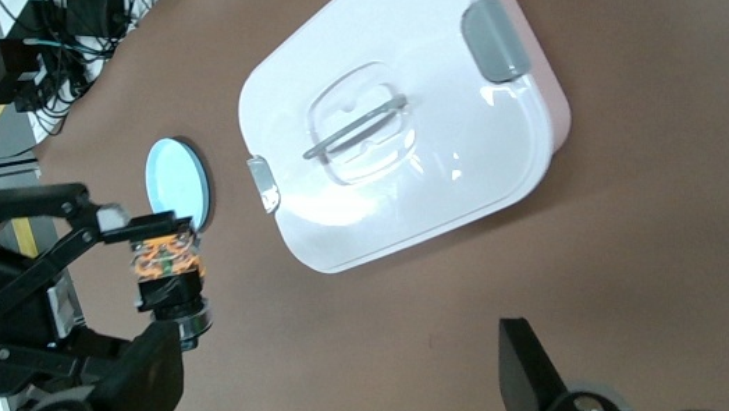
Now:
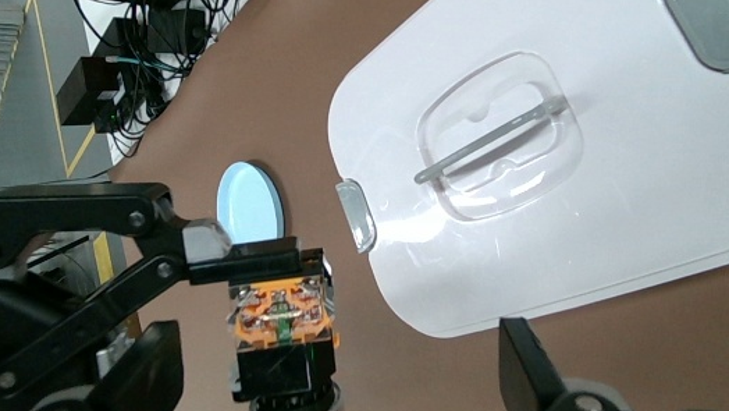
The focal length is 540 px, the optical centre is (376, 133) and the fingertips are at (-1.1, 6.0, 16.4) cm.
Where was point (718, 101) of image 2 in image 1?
[492, 101]
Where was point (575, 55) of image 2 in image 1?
[410, 66]
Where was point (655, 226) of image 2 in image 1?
[460, 185]
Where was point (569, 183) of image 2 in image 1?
[409, 156]
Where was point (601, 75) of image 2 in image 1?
[427, 81]
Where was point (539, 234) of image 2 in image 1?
[391, 193]
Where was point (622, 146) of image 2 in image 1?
[440, 131]
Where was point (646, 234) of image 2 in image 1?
[454, 191]
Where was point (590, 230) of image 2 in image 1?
[422, 189]
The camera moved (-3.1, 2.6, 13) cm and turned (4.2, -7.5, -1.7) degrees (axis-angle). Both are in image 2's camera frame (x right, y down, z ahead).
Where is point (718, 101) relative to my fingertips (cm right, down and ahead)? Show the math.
Match in image 1: (492, 101)
Lens distortion: small
Corrected for the turn = (492, 101) rotated by (-4.2, 7.5, 1.7) degrees = (569, 145)
Disparity in x = 569 - 718 = -149 px
Pixels from centre = 569 - 376 = 193 px
Depth = (focal length * move right - pixels from centre * move ahead) / disparity = (540 * (-3.1) - 193 * 13) / (-149) = (-1674 - 2509) / (-149) = -4183 / (-149) = 28.1 cm
Right of the camera: about 18.0 cm
Down from the camera: about -1.7 cm
Offset = (right, down, depth) - fingertips = (18.0, -1.7, 28.1) - (-1.1, 6.0, 16.4) = (19.1, -7.7, 11.7) cm
Would the fingertips close on that exact spot? no
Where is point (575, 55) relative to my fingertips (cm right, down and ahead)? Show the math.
Match in image 1: (410, 66)
Lens distortion: small
Corrected for the turn = (410, 66) rotated by (-4.2, 7.5, 1.7) degrees = (483, 107)
Disparity in x = 483 - 575 = -92 px
Pixels from centre = 483 - 376 = 107 px
Depth = (focal length * move right - pixels from centre * move ahead) / disparity = (540 * (-3.1) - 107 * 13) / (-92) = (-1674 - 1391) / (-92) = -3065 / (-92) = 33.3 cm
Right of the camera = (x - centre x) * depth / focal length = (575 - 376) * 33.3 / 540 = 12.3 cm
Down from the camera = (y - centre y) * depth / focal length = (55 - 133) * 33.3 / 540 = -4.8 cm
Offset = (right, down, depth) - fingertips = (12.3, -4.8, 33.3) - (-1.1, 6.0, 16.4) = (13.4, -10.8, 16.9) cm
Would the fingertips close on that exact spot? no
